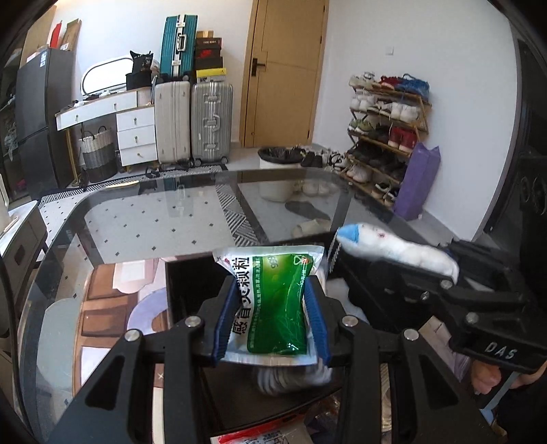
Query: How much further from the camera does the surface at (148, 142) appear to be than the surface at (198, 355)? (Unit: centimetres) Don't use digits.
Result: one hundred thirty-six centimetres
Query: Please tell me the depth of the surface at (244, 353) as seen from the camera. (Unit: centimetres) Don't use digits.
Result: ten centimetres
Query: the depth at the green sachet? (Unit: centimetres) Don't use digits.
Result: eleven centimetres
